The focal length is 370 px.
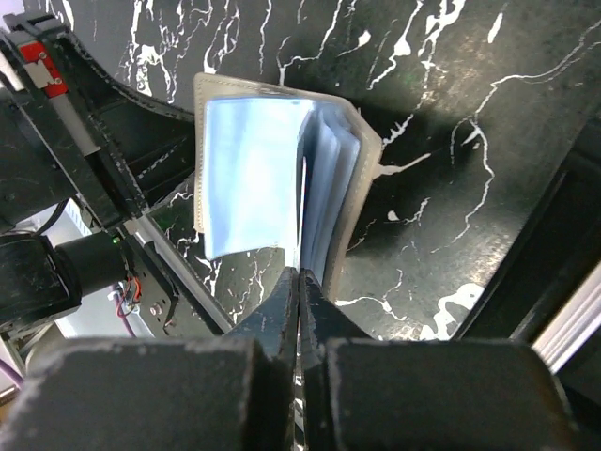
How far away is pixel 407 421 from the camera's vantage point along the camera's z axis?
0.030m

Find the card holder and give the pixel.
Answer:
(254, 178)

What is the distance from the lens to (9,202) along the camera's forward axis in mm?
163

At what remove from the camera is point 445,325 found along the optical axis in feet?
0.656

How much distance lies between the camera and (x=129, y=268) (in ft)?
1.380

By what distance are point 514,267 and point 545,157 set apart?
0.049 metres

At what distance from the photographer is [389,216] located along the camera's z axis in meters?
0.201

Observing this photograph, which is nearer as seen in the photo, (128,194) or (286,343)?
(286,343)

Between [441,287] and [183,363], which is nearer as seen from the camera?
[183,363]

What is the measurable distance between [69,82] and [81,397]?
164mm

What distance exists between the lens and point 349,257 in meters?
0.228

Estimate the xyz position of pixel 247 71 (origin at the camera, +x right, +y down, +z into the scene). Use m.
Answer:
(-0.036, -0.100, 0.233)

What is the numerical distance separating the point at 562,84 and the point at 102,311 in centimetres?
60.4

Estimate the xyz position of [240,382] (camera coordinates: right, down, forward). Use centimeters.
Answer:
(-0.6, 1.4, 3.3)

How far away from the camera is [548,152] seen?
0.146 meters

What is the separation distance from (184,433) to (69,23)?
0.456 m

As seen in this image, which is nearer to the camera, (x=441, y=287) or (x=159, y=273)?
(x=441, y=287)

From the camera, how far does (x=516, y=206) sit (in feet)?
0.522
